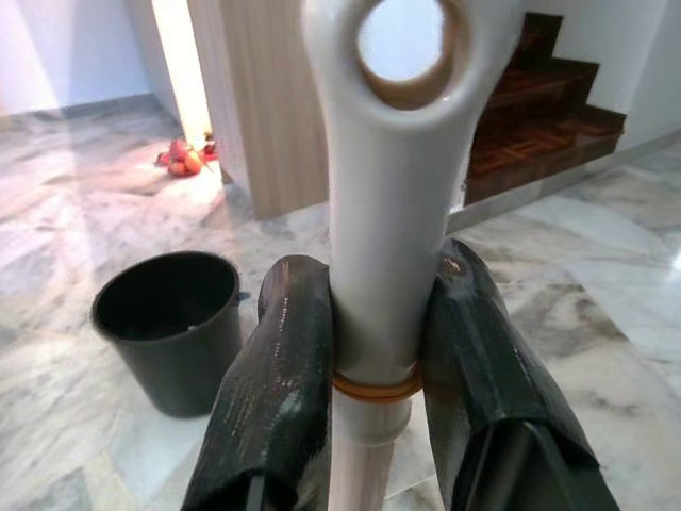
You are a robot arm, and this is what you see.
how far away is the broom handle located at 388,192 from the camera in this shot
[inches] 2.5 inches.
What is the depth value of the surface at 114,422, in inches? 36.5 inches.
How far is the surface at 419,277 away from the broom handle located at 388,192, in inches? 0.7 inches.
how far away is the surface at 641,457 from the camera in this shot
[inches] 32.4 inches.
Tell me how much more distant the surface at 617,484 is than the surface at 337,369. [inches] 27.7 inches.
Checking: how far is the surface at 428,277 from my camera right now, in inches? 3.0 inches.
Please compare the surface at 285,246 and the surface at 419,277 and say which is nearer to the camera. The surface at 419,277.
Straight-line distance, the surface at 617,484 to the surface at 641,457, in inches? 3.2 inches.
